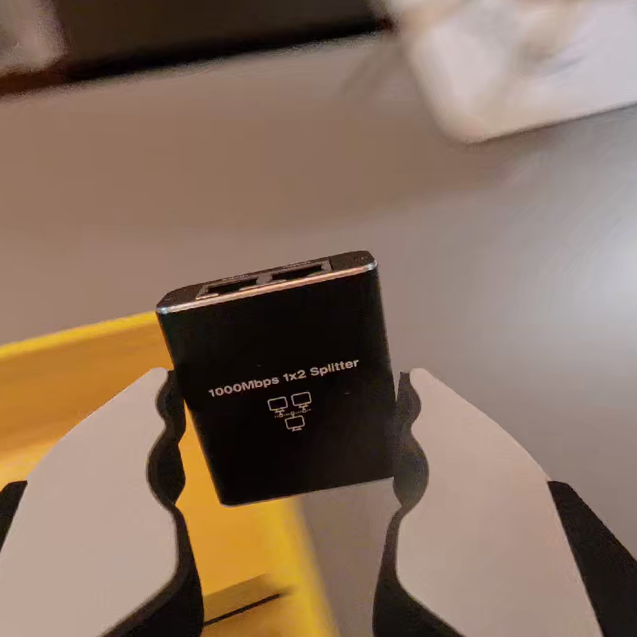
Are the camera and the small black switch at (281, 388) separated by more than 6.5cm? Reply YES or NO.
YES.
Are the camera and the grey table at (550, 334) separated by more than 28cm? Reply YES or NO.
YES.
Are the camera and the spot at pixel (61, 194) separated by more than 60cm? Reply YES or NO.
NO.
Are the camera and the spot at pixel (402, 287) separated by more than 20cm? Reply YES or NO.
YES.
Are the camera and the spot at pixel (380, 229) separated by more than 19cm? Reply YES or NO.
YES.
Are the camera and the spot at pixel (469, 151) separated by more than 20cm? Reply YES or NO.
YES.
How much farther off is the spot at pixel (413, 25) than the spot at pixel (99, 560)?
About 40.0cm.
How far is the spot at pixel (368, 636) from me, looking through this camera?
About 30.2cm.
